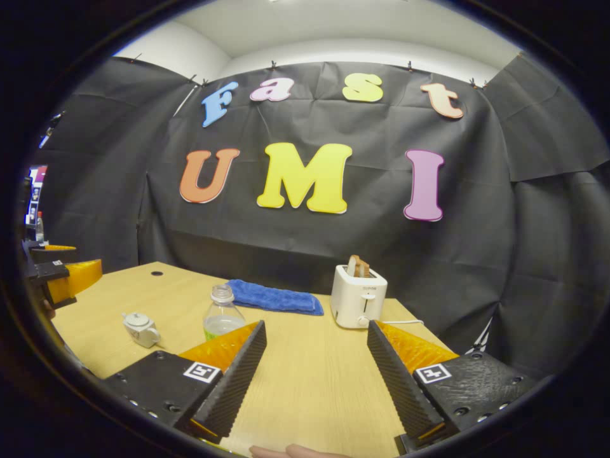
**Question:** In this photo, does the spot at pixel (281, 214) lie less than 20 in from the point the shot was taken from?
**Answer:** No

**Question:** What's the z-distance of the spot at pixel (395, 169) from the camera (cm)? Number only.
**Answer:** 68.4

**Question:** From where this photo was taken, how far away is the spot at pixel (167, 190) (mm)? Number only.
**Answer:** 958

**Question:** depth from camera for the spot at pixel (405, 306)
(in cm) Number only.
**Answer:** 67.3

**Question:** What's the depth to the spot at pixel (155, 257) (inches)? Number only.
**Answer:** 38.1

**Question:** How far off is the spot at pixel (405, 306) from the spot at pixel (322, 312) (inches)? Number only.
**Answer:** 13.8

